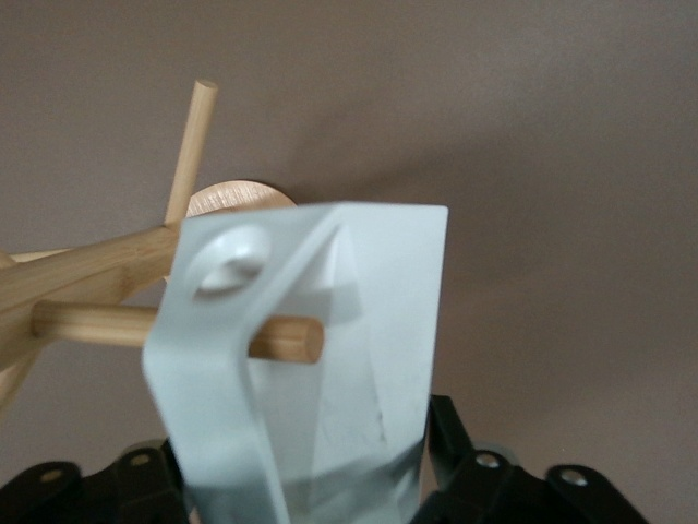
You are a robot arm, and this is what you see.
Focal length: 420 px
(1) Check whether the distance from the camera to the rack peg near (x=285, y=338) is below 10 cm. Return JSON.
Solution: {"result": true}
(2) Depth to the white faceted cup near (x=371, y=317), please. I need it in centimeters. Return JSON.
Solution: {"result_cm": 12.4}
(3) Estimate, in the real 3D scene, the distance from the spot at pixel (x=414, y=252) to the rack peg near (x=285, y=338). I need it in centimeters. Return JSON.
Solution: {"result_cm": 6.4}
